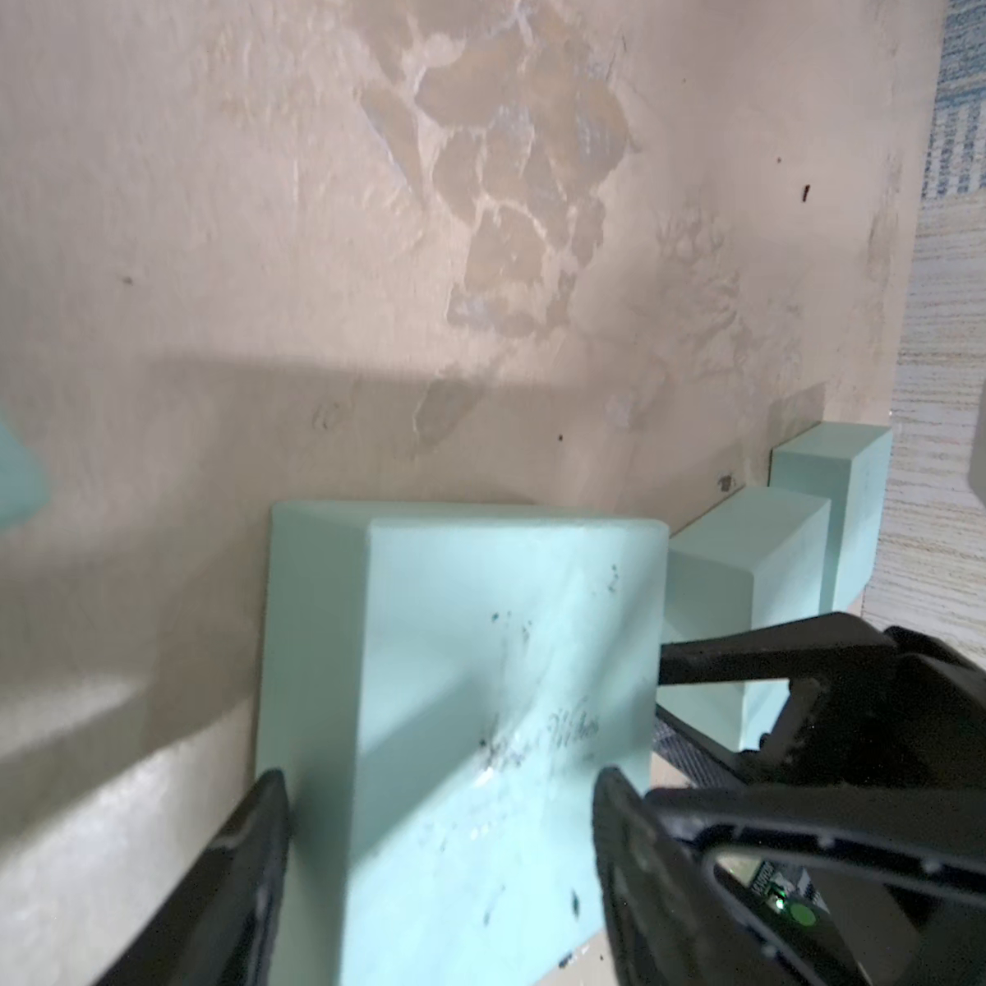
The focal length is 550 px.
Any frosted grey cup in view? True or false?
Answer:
False.
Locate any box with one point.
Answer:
(478,665)
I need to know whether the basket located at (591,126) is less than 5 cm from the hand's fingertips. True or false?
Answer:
I don't see the basket anywhere in the frame.
